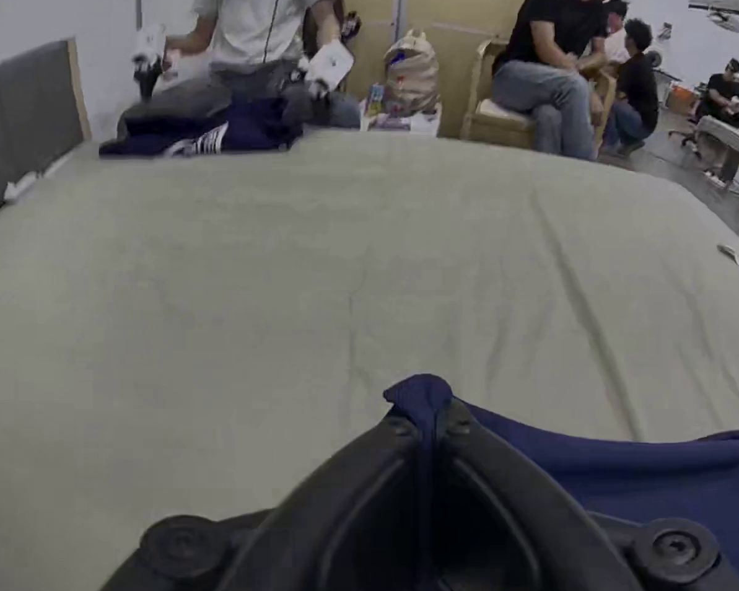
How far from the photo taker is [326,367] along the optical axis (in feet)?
1.132

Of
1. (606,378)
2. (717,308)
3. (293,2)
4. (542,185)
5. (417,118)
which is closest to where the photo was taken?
(606,378)

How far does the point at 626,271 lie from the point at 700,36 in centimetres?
881.2

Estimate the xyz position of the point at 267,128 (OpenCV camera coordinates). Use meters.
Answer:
(-0.260, -0.394, 0.774)

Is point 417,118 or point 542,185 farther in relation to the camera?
point 417,118

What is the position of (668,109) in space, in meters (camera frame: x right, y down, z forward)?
(5.911, -3.655, 4.565)

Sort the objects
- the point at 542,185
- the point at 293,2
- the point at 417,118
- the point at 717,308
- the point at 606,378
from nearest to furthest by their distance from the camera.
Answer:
the point at 606,378
the point at 717,308
the point at 542,185
the point at 293,2
the point at 417,118

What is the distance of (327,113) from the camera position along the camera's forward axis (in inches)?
34.44

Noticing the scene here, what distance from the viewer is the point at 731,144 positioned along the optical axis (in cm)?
195.8

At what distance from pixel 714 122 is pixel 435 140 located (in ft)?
12.995

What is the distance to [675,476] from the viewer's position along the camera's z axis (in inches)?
8.18

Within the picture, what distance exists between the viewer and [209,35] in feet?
3.108

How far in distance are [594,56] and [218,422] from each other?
5.576 feet

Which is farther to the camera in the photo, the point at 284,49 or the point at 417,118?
the point at 417,118

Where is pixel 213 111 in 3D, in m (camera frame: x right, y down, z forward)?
(-0.571, -0.611, 1.051)

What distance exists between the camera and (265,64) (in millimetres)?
977

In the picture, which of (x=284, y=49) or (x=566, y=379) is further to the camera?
(x=284, y=49)

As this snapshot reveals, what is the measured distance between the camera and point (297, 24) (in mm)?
948

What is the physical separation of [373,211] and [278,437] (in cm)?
37.5

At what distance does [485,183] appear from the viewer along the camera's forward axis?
0.631 meters

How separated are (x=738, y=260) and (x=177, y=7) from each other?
2.267m

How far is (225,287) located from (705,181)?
368.3 cm

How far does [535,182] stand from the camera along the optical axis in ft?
2.133
